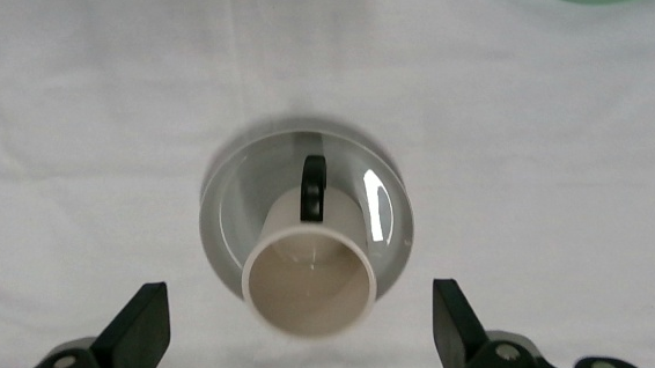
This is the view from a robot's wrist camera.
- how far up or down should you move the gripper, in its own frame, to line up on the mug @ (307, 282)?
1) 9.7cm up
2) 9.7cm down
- 2
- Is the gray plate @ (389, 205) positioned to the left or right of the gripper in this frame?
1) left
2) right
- 2
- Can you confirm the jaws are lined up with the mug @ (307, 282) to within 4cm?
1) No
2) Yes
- 1
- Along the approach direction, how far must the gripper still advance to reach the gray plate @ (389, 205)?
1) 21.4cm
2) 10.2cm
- 1
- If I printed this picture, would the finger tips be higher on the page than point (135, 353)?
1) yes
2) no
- 1
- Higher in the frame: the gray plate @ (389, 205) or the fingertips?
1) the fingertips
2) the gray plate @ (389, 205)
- 2
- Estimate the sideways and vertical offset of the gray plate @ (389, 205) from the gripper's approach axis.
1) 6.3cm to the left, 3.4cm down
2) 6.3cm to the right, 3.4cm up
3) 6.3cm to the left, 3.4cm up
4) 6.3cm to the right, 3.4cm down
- 4
